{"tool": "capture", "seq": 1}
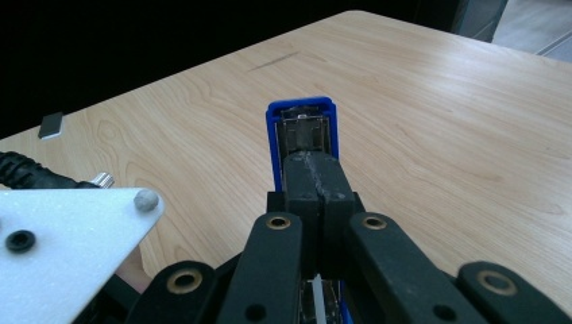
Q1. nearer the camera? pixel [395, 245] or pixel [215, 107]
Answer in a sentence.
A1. Of pixel [395, 245] and pixel [215, 107], the lower depth value goes to pixel [395, 245].

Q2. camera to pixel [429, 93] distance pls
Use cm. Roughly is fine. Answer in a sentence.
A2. The image puts pixel [429, 93] at a depth of 32 cm.

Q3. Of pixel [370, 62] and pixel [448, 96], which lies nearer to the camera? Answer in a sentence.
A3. In the comparison between pixel [370, 62] and pixel [448, 96], the closer to the camera is pixel [448, 96].

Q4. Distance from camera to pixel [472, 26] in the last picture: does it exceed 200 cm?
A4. No.

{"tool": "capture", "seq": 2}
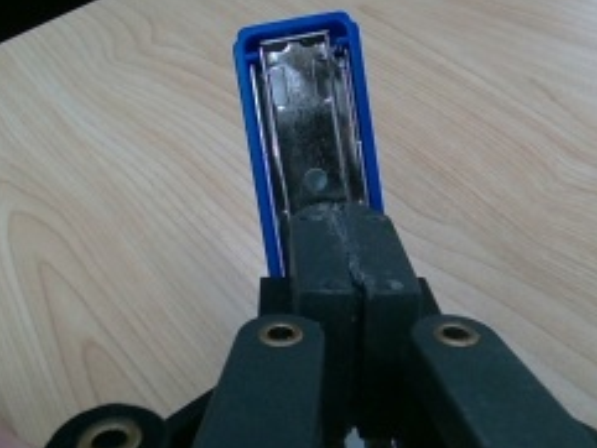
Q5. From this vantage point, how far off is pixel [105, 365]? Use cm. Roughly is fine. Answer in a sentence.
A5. Pixel [105, 365] lies at roughly 19 cm from the camera.

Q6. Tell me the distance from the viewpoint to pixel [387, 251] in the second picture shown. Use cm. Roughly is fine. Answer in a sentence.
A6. Relative to the camera, pixel [387, 251] in the second picture shown sits at a depth of 9 cm.

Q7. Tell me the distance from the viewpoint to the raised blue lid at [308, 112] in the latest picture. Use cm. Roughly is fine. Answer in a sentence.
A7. Judging by eye, the raised blue lid at [308, 112] in the latest picture is 12 cm from the camera.

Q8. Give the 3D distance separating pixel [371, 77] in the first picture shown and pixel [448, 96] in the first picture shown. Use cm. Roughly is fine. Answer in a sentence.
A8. The distance from pixel [371, 77] in the first picture shown to pixel [448, 96] in the first picture shown is 9 cm.

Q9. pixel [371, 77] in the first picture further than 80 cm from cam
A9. No.

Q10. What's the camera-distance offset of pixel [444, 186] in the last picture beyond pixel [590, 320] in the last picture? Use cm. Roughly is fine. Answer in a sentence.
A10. Relative to pixel [590, 320] in the last picture, pixel [444, 186] in the last picture is further back by 5 cm.

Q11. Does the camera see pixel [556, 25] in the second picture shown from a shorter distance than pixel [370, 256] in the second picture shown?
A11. No.

